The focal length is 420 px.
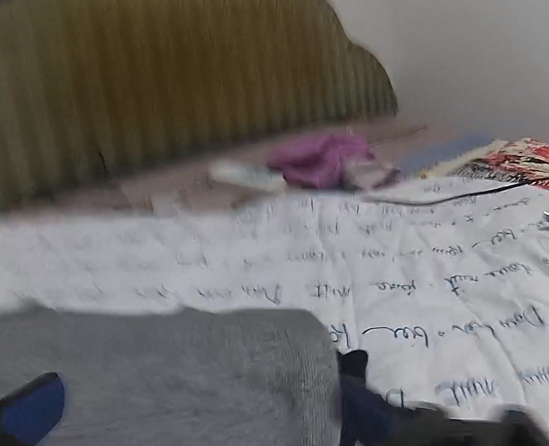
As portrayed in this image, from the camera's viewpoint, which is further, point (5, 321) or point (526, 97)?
point (526, 97)

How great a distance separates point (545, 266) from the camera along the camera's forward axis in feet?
1.109

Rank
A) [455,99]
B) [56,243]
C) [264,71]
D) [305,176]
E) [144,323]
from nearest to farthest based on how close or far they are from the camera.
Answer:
[144,323], [56,243], [305,176], [264,71], [455,99]

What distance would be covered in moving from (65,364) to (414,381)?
0.254 m

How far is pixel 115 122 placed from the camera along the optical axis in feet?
3.413

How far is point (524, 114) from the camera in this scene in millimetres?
1512

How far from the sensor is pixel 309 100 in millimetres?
1526

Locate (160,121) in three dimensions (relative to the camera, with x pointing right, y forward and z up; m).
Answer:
(-0.312, 1.135, 0.292)

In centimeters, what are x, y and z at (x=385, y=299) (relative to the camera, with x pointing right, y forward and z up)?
(9.5, 34.5, -6.2)

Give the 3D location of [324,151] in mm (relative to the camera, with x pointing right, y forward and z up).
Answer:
(105, 859, 148)

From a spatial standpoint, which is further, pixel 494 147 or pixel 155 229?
pixel 494 147

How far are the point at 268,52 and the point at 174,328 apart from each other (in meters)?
1.233

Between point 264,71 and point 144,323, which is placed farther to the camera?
point 264,71

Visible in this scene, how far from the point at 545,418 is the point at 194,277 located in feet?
1.092

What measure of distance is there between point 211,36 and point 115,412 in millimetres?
1186

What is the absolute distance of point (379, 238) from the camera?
46.0 cm

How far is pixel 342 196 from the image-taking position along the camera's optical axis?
0.575 meters

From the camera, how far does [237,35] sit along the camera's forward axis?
49.58 inches

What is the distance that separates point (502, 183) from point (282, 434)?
0.492 m

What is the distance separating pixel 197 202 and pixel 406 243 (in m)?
0.454

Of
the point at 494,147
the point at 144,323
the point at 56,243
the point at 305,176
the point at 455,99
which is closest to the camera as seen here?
the point at 144,323

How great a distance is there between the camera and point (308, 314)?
1.036 ft

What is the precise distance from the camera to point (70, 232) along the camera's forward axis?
1.782 ft
